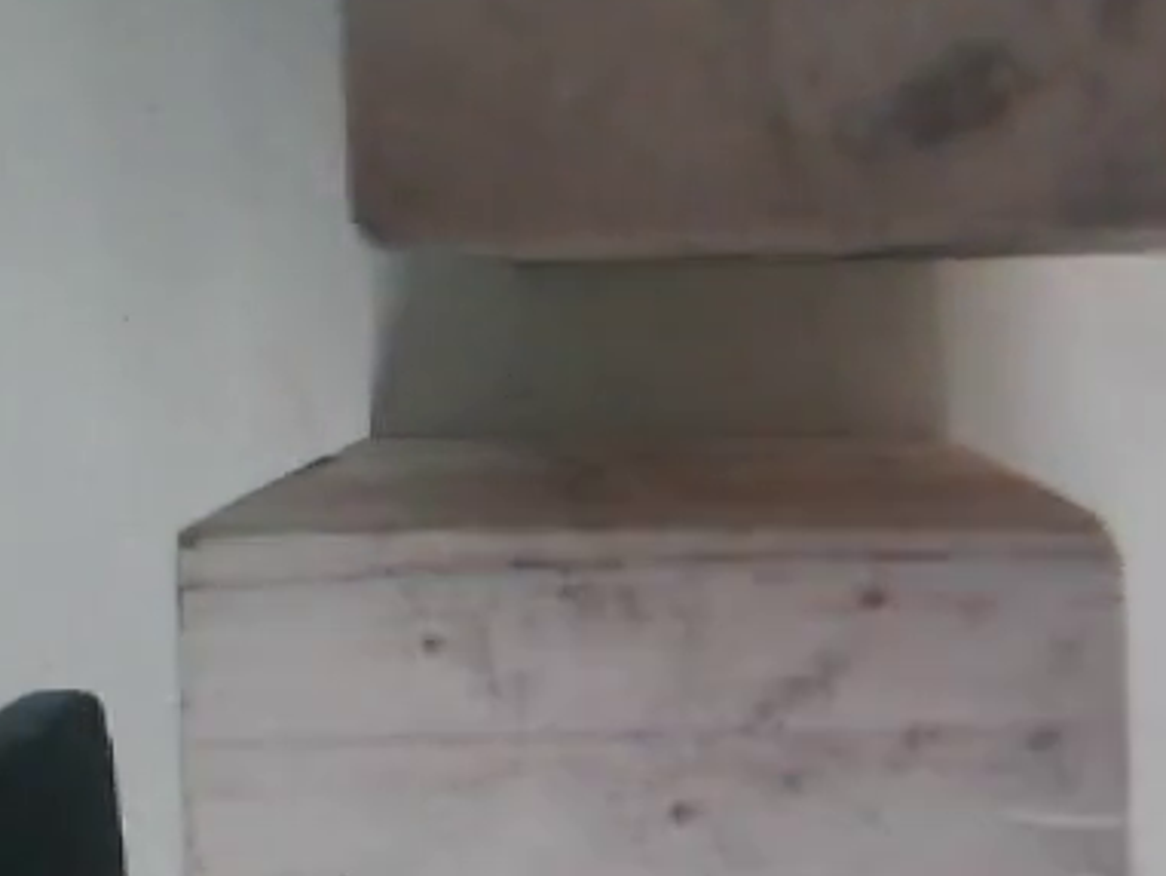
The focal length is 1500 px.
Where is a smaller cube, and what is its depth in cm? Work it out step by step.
Pixel: (647, 755)
Endpoints: (185, 808), (1124, 808)
Apparent span = 1124 - 185 = 939 px
Physical span: about 5.5 cm
Distance from the camera = focal length * physical span / apparent span = 1500 * 5.5 / 939 = 8.8 cm
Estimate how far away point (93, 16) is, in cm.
14.8
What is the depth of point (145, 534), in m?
0.15
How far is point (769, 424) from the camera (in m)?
0.15
